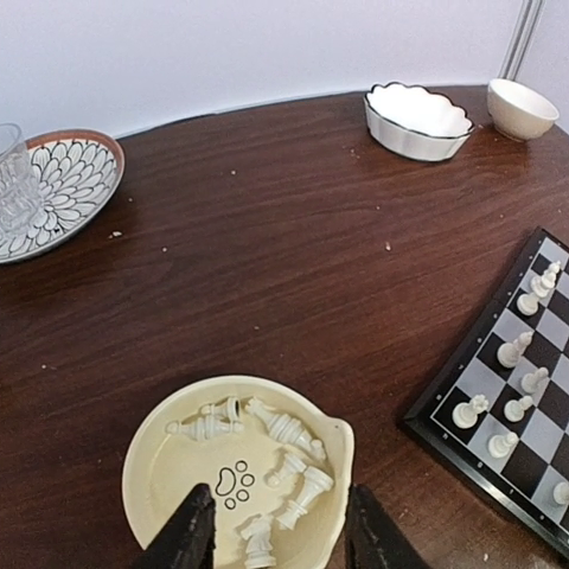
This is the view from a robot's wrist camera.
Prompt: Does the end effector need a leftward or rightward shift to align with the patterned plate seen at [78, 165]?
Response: Left

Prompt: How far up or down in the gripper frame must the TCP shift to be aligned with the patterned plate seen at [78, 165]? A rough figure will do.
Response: 58 mm up

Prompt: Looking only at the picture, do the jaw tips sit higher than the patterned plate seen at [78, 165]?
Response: No

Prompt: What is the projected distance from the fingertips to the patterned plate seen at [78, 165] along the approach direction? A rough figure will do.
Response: 356 mm

